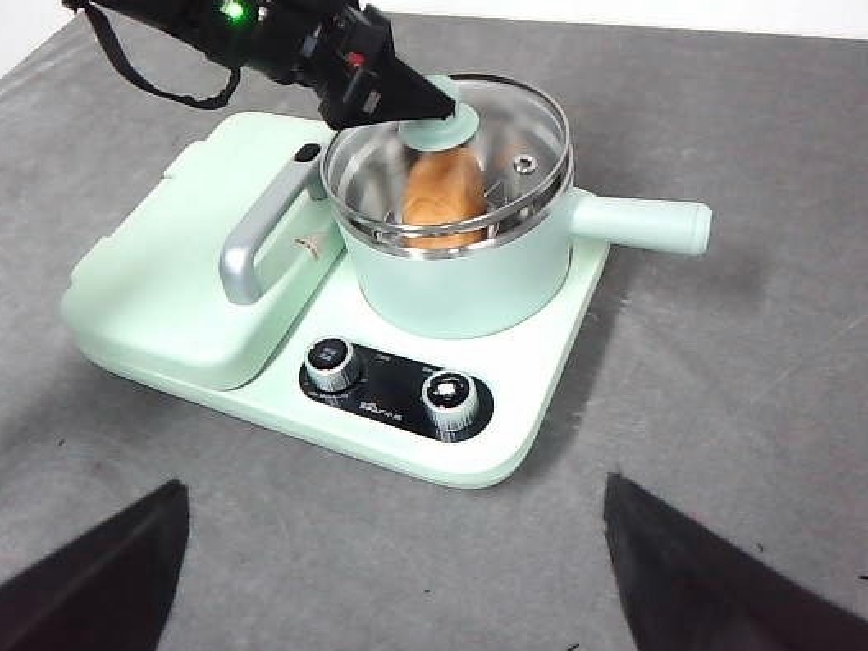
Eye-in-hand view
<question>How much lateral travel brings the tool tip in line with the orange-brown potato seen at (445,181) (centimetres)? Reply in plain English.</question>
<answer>The lateral shift required before the jaws line up with the orange-brown potato seen at (445,181) is 3.1 centimetres right.</answer>
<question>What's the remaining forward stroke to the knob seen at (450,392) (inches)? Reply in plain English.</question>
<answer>Along the gripper's pointing direction, the knob seen at (450,392) lies ahead of the fingertips by 11.7 inches.</answer>
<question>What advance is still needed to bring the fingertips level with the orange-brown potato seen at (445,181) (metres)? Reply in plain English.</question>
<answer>The forward offset of the orange-brown potato seen at (445,181) from the gripper's fingertips along the approach axis is 0.361 metres.</answer>
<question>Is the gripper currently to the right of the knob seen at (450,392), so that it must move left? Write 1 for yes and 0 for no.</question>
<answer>0</answer>
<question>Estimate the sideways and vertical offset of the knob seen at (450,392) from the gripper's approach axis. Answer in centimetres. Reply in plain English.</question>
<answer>The sideways and vertical offset from the gripper's axis to the knob seen at (450,392) is 3.3 centimetres right and 12.7 centimetres down.</answer>
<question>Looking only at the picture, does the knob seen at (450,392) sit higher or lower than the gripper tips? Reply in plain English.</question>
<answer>The knob seen at (450,392) is higher in the picture.</answer>
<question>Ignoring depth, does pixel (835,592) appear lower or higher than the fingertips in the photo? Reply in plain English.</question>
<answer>Pixel (835,592) is lower in the photo.</answer>
